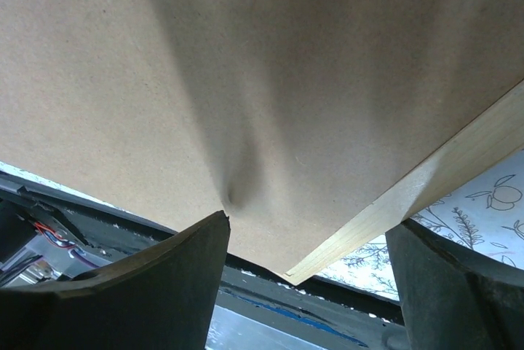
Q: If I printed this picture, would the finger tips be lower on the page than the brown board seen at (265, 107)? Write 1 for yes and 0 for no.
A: 1.
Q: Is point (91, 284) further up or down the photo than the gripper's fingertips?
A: Down.
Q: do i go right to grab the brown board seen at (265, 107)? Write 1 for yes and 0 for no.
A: 0
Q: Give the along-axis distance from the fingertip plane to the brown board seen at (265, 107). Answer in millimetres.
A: Approx. 11 mm.
